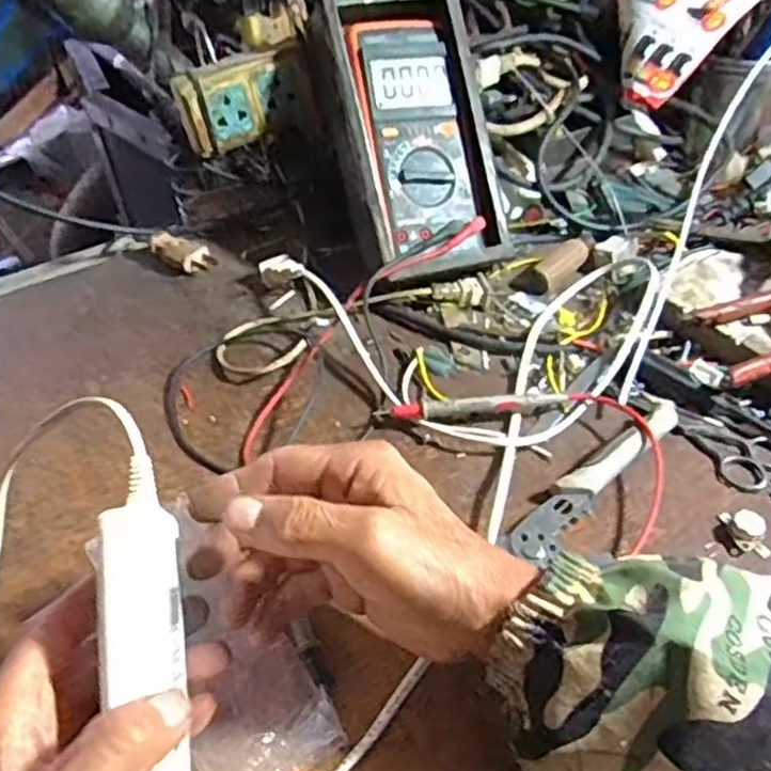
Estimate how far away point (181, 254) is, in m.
0.617
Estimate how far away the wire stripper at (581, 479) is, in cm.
44.3
